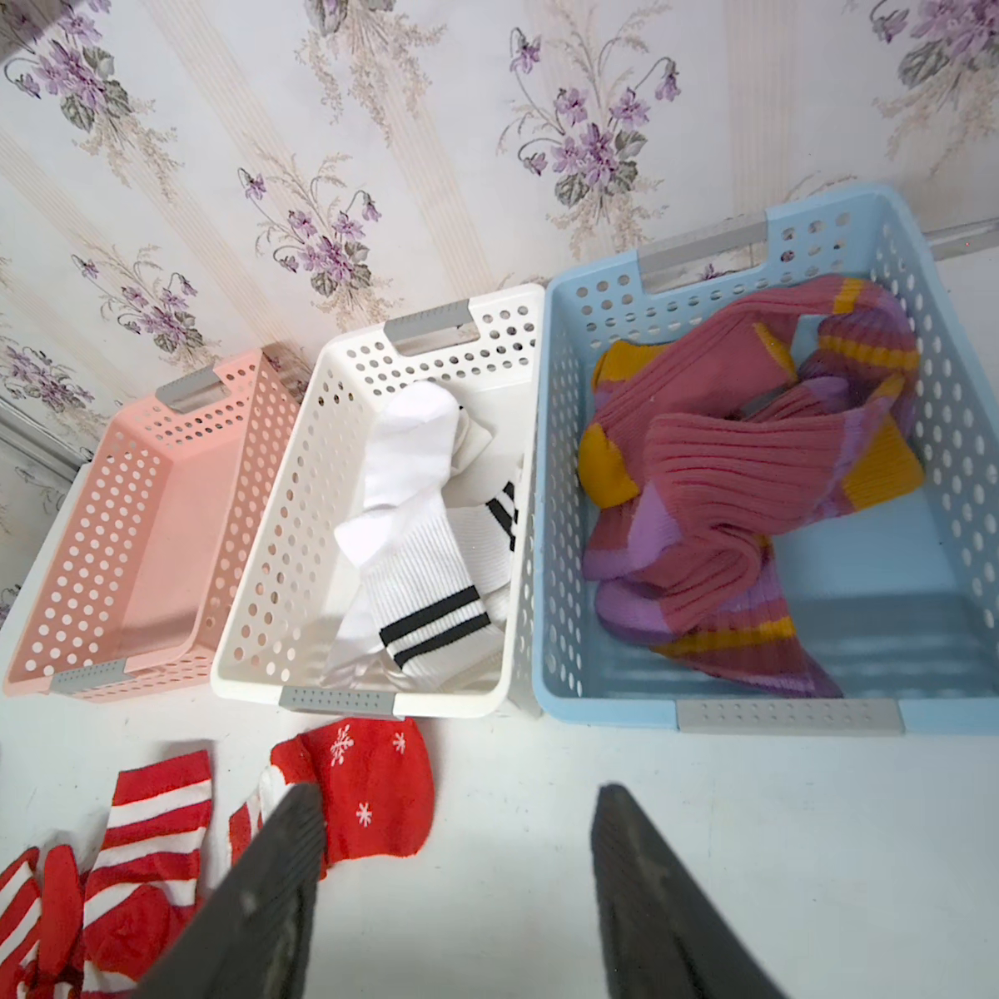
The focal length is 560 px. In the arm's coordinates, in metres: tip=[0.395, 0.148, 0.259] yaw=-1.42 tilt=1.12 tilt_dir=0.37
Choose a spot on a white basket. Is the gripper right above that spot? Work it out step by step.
White basket: at (335, 701)
Spot straight below the gripper: (659, 885)
Gap right in the picture ~ -0.148 m
Gap up in the picture ~ 0.080 m
Picture right, in the arm's axes = (cos(yaw), sin(yaw)) = (cos(-1.42), sin(-1.42)) = (0.150, -0.989)
Picture up, in the arm's axes = (-sin(yaw), cos(yaw)) = (0.989, 0.150)
Move = gap right * picture right + gap up * picture up = -0.148 * (0.150, -0.989) + 0.080 * (0.989, 0.150) = (0.057, 0.158) m
Goal = tip + move = (0.395, 0.148) + (0.057, 0.158) = (0.452, 0.306) m
Length of the move = sqrt(0.057**2 + 0.158**2) = 0.168 m
Lined up (within 0.02 m)? 0.168 >= 0.02, so no
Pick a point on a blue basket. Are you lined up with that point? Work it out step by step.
Blue basket: at (788, 715)
Spot straight below the gripper: (659, 885)
Gap right in the picture ~ 0.071 m
Gap up in the picture ~ 0.050 m
Picture right, in the arm's axes = (cos(yaw), sin(yaw)) = (cos(-1.42), sin(-1.42)) = (0.150, -0.989)
Picture up, in the arm's axes = (-sin(yaw), cos(yaw)) = (0.989, 0.150)
Move = gap right * picture right + gap up * picture up = 0.071 * (0.150, -0.989) + 0.050 * (0.989, 0.150) = (0.060, -0.063) m
Goal = tip + move = (0.395, 0.148) + (0.060, -0.063) = (0.455, 0.085) m
Length of the move = sqrt(0.060**2 + (-0.063)**2) = 0.087 m
Lined up (within 0.02 m)? 0.087 >= 0.02, so no
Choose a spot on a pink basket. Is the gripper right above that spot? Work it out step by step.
Pink basket: at (93, 679)
Spot straight below the gripper: (659, 885)
Gap right in the picture ~ -0.373 m
Gap up in the picture ~ 0.121 m
Picture right, in the arm's axes = (cos(yaw), sin(yaw)) = (cos(-1.42), sin(-1.42)) = (0.150, -0.989)
Picture up, in the arm's axes = (-sin(yaw), cos(yaw)) = (0.989, 0.150)
Move = gap right * picture right + gap up * picture up = -0.373 * (0.150, -0.989) + 0.121 * (0.989, 0.150) = (0.064, 0.387) m
Goal = tip + move = (0.395, 0.148) + (0.064, 0.387) = (0.459, 0.535) m
Length of the move = sqrt(0.064**2 + 0.387**2) = 0.392 m
Lined up (within 0.02 m)? 0.392 >= 0.02, so no
